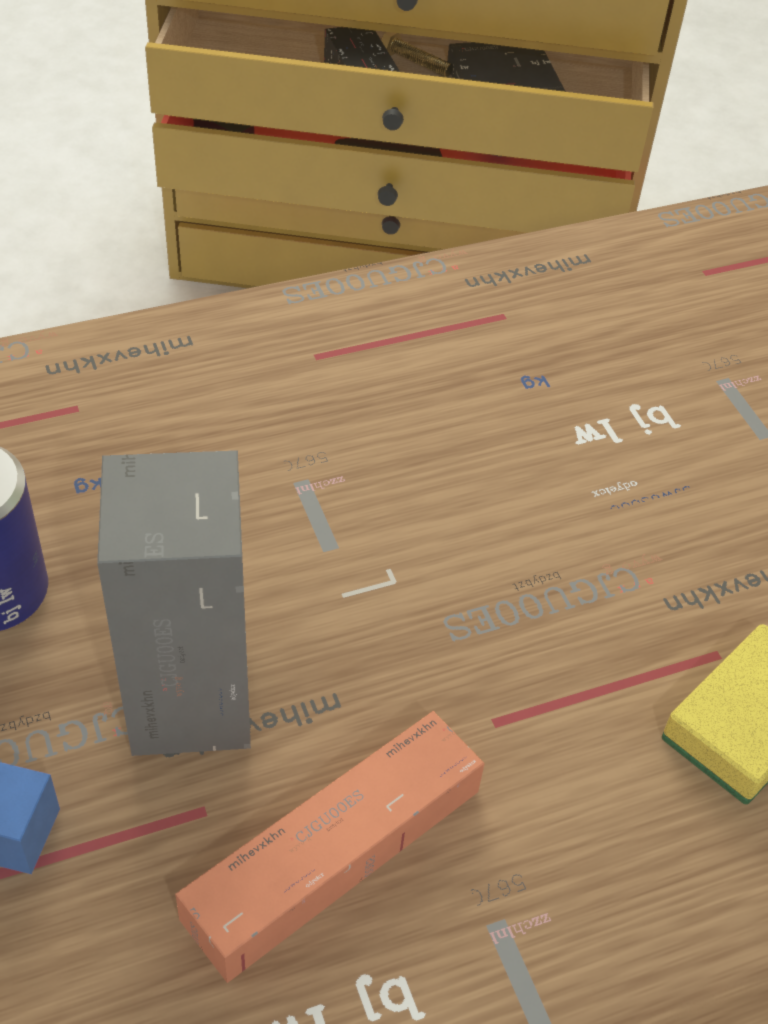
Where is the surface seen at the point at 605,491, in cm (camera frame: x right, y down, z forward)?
(16.1, -1.5, 96.8)

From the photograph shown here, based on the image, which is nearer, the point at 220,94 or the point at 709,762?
the point at 709,762

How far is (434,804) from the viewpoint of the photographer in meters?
0.764

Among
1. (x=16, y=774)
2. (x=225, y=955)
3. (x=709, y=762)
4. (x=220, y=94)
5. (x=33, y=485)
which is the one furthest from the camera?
(x=220, y=94)

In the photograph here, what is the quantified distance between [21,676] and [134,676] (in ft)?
0.437

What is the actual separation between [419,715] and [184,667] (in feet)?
0.557

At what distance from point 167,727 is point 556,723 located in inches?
9.54

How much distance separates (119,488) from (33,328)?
140.5cm

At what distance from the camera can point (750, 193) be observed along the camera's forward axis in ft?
3.984

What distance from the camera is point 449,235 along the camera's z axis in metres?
1.960

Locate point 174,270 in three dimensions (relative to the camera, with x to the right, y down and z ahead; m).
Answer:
(-0.329, -0.380, 2.094)

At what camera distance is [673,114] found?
2.486m

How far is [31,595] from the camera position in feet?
2.802

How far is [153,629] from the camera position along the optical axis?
2.331 ft

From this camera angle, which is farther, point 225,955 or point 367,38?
point 367,38

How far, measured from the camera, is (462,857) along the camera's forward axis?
2.548ft

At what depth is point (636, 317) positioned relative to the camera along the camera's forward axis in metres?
1.095

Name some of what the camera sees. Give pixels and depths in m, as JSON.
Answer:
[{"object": "box", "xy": [328, 845], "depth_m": 0.738}]
